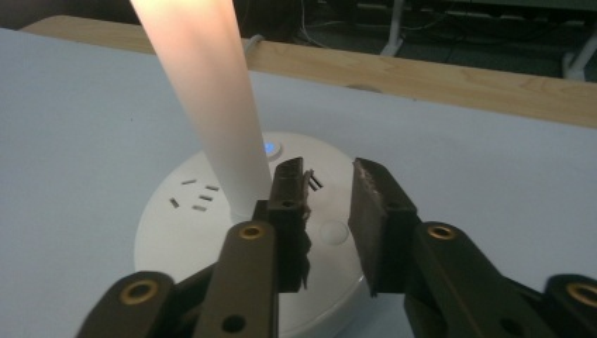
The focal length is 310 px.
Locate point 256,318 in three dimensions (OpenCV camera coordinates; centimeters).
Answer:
(-0.6, 2.3, 4.8)

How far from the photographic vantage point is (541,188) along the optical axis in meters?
0.180

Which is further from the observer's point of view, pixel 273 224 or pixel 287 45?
pixel 287 45

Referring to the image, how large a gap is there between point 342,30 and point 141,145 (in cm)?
178.2

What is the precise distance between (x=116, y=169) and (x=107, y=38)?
29.9 centimetres

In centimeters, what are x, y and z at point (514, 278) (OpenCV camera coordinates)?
(10.5, 5.3, 14.7)

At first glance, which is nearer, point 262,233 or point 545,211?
point 262,233

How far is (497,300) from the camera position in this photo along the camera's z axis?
50mm

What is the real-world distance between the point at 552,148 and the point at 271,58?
10.86 inches

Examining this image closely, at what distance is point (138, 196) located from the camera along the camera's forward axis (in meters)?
0.197

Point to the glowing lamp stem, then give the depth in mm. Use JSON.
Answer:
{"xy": [204, 99], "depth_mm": 88}

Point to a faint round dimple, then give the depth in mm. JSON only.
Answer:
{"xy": [331, 230], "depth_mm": 135}

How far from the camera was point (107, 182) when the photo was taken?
0.682 ft

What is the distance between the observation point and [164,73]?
0.301 m

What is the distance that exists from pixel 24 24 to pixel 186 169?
552 millimetres

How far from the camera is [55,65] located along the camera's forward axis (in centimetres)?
33.2

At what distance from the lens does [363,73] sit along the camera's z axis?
0.316 meters

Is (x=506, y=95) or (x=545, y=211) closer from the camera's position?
(x=545, y=211)

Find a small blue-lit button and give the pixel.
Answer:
(271, 148)

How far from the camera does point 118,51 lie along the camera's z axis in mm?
346
